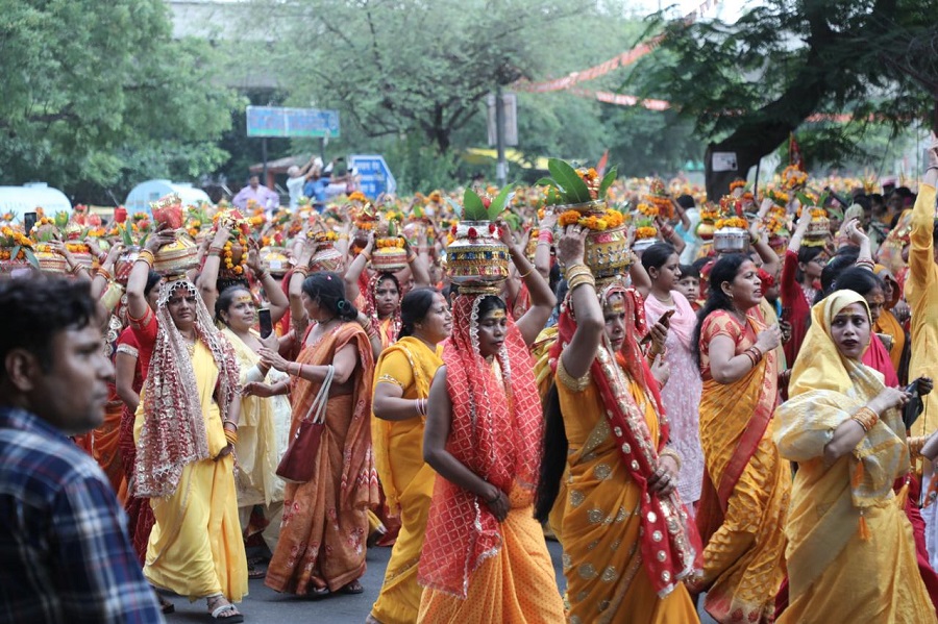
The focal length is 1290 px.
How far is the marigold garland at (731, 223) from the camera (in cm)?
918.0
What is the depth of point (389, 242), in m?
8.902
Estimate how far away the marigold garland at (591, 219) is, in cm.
530.9
